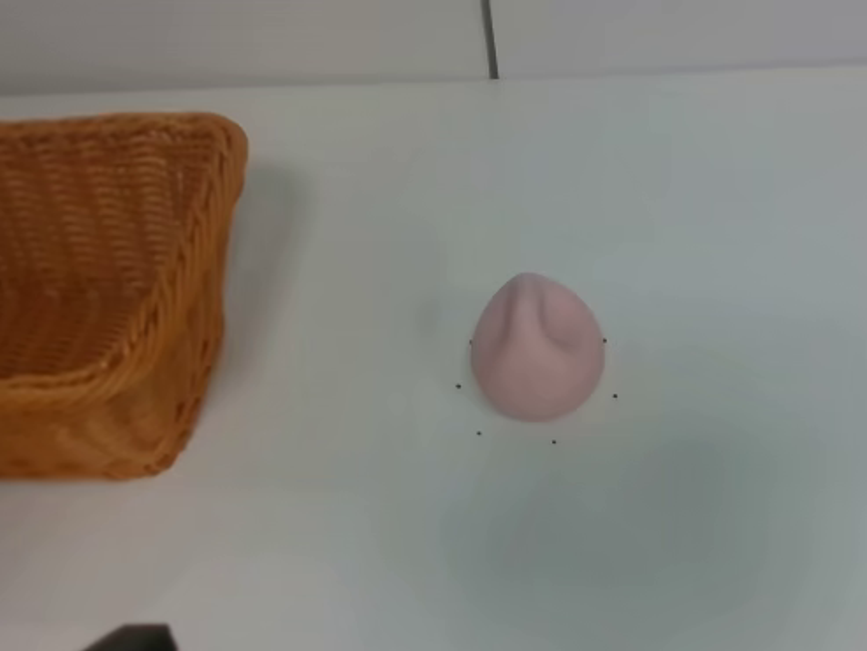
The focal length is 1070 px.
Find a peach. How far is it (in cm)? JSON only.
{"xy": [535, 347], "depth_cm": 47.6}
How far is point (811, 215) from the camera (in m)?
0.586
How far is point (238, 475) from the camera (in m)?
0.481
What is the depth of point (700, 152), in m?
0.629
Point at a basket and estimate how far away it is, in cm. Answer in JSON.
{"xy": [101, 291], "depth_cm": 56.9}
